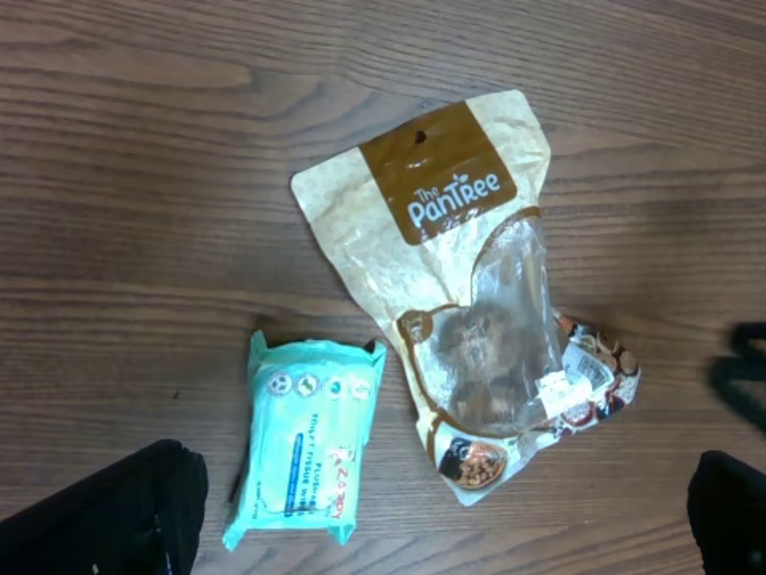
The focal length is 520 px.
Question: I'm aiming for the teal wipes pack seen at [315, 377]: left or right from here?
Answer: Left.

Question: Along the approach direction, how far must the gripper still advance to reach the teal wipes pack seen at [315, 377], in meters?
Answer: 0.170 m.

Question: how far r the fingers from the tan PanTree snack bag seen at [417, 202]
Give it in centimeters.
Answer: 20.7 cm.

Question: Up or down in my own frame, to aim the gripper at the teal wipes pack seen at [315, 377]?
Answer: Down.

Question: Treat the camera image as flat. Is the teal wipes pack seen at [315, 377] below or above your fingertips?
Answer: Above.

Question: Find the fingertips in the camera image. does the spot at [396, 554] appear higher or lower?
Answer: Lower.

